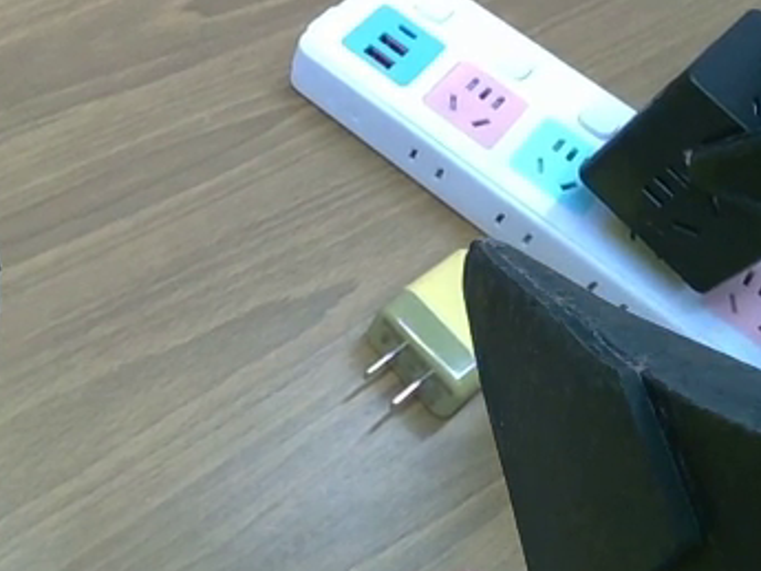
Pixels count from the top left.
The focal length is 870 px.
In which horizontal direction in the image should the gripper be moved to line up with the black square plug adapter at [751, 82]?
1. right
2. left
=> 1.
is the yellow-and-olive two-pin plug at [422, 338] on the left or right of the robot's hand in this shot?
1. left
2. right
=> 2.
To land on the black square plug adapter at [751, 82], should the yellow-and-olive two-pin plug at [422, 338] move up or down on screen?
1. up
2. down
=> 1.
